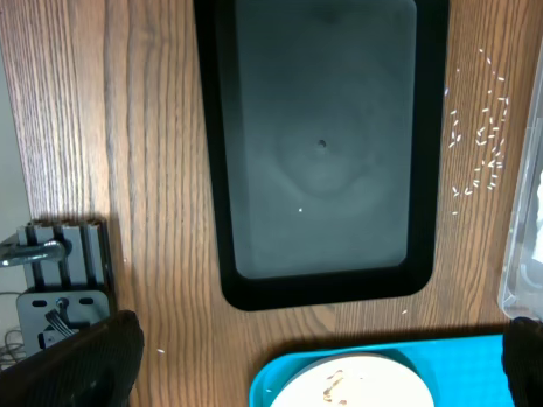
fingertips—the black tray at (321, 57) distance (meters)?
0.267m
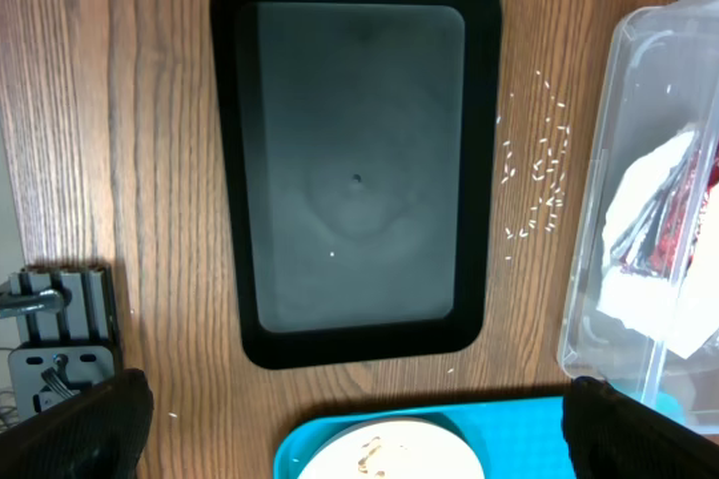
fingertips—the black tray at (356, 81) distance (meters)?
0.267m
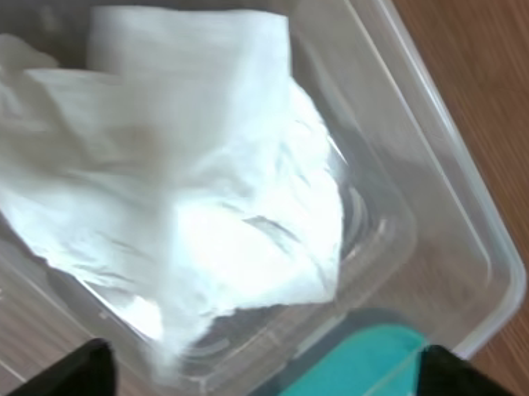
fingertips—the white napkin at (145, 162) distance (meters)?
0.131m
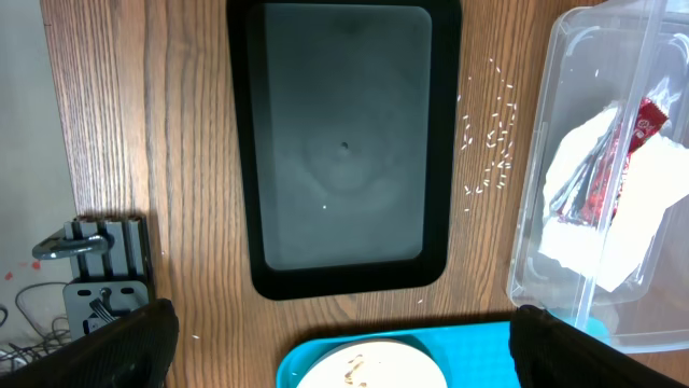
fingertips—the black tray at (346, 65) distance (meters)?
0.267m
